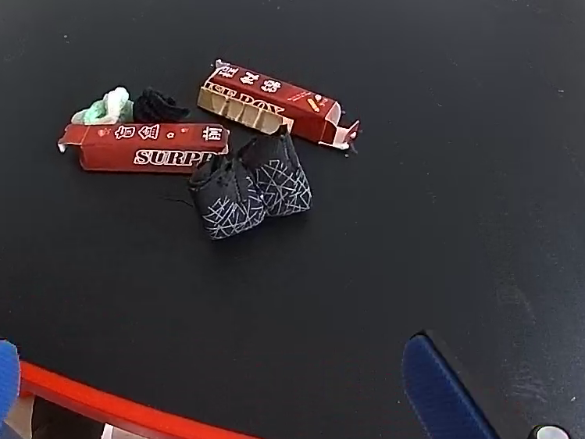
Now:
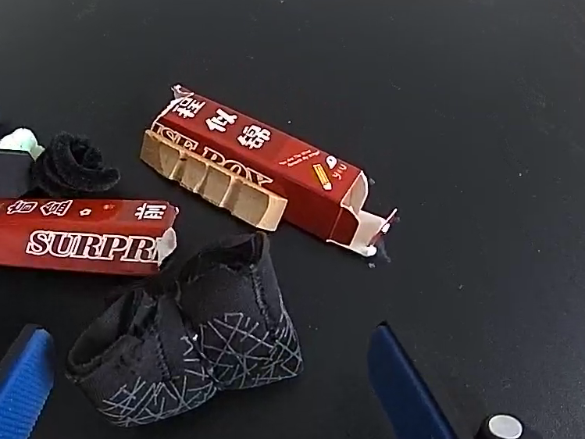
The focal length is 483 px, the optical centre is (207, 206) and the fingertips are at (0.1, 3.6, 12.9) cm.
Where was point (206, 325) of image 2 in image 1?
[260, 168]
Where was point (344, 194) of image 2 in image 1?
[327, 114]
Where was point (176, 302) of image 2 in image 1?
[241, 161]
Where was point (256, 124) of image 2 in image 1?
[271, 79]
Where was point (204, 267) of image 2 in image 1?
[255, 141]
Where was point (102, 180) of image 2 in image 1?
[180, 114]
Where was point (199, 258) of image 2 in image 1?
[250, 141]
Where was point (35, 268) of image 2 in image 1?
[142, 172]
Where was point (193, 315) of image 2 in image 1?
[251, 164]
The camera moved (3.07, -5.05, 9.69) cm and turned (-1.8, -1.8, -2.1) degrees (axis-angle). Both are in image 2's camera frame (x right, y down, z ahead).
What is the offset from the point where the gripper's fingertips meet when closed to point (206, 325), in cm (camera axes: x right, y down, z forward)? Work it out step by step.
Match in image 1: (260, 168)
Lens distortion: small
Without the rotation = (260, 168) rotated by (1.8, 1.8, 2.1) degrees = (277, 155)
Disparity in y = 155 - 325 = -170 px
Pixels from centre = 155 - 206 = -51 px
Depth = (focal length * move down - pixels from centre * move ahead) / disparity = (483 * (-5.05) - (-51) * 9.69) / (-170) = (-2439.15 - (-494.19)) / (-170) = -1944.96 / (-170) = 11.4 cm
Right of the camera = (x - centre x) * depth / focal length = (206 - 207) * 11.4 / 483 = 0.0 cm
Down from the camera = (y - centre y) * depth / focal length = (325 - 206) * 11.4 / 483 = 2.8 cm
From the fingertips = (right, down, depth) - fingertips = (0.0, 2.8, 11.4) - (0.1, 3.6, 12.9) = (-0.1, -0.8, -1.5) cm
Between the fingers? maybe
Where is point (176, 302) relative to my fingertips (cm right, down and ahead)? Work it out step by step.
Match in image 1: (241, 161)
Lens distortion: small
Without the rotation = (241, 161) rotated by (1.8, 1.8, 2.1) degrees = (258, 147)
Disparity in y = 147 - 302 = -155 px
Pixels from centre = 147 - 206 = -59 px
Depth = (focal length * move down - pixels from centre * move ahead) / disparity = (483 * (-5.05) - (-59) * 9.69) / (-155) = (-2439.15 - (-571.71)) / (-155) = -1867.44 / (-155) = 12.0 cm
Right of the camera = (x - centre x) * depth / focal length = (176 - 207) * 12.0 / 483 = -0.8 cm
Down from the camera = (y - centre y) * depth / focal length = (302 - 206) * 12.0 / 483 = 2.4 cm
From the fingertips = (right, down, depth) - fingertips = (-0.8, 2.4, 12.0) - (0.1, 3.6, 12.9) = (-0.9, -1.2, -0.9) cm
Between the fingers? maybe
